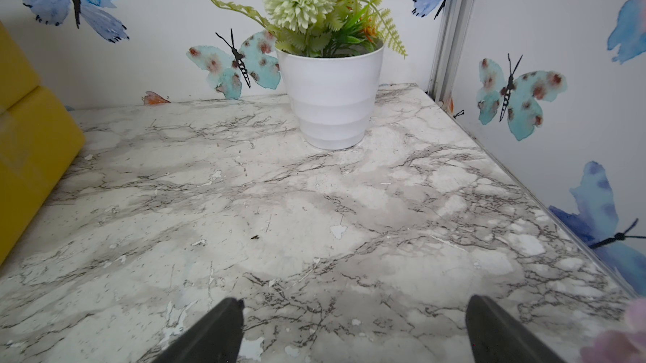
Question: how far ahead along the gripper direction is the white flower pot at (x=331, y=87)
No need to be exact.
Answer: 8 inches

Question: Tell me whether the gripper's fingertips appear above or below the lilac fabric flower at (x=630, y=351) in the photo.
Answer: Above

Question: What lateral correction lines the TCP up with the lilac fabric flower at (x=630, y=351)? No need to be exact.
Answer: 4 inches right

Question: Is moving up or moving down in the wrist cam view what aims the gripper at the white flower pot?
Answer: Up

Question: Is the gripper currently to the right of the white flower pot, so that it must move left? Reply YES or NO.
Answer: YES

